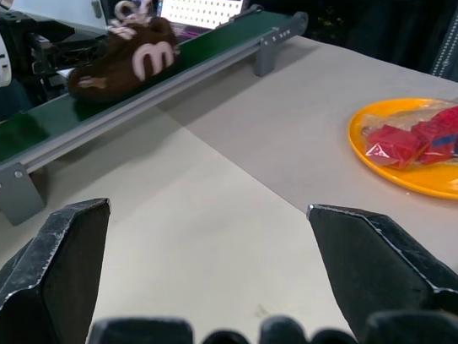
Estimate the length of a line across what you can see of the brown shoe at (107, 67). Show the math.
True span: about 16.4 cm
Edges: (68, 88), (173, 32)
Span in the image = sqrt((173 - 68)^2 + (88 - 32)^2) = 119 px
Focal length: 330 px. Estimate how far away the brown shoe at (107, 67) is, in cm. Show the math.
Distance from the camera = focal length * true span / span in the image = 330 * 16.4 / 119 = 45.5 cm
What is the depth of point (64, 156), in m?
0.48
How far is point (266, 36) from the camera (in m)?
0.57
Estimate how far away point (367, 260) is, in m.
0.07
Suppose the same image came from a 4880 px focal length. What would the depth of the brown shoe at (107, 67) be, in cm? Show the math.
Distance from the camera = focal length * true span / span in the image = 4880 * 16.4 / 119 = 672.5 cm
